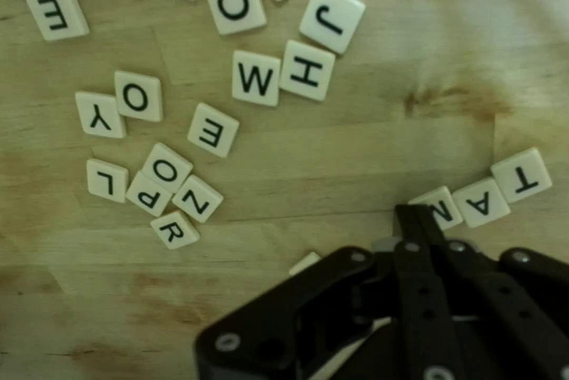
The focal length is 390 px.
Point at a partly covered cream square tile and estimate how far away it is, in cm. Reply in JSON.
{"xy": [448, 208], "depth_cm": 16.9}
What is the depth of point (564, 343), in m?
0.08
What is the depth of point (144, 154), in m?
0.18
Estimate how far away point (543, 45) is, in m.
0.14
